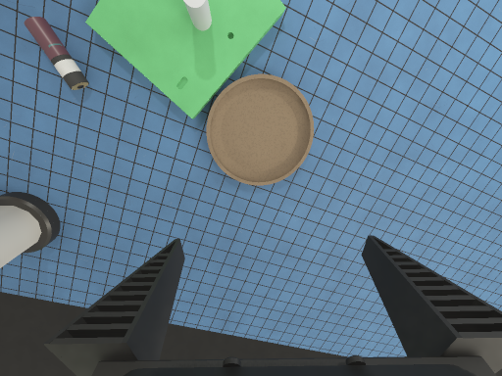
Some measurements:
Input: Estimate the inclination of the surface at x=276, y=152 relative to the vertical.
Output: 90 degrees
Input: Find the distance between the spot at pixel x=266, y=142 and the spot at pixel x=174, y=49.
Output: 16 cm
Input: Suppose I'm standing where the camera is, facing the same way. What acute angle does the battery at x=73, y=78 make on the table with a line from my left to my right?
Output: 65 degrees
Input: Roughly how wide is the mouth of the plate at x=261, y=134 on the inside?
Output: 14 cm
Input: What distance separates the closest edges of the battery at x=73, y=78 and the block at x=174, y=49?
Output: 4 cm
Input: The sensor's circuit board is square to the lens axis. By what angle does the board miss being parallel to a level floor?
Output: 20 degrees
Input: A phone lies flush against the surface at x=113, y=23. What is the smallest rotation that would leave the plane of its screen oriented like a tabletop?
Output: 0 degrees
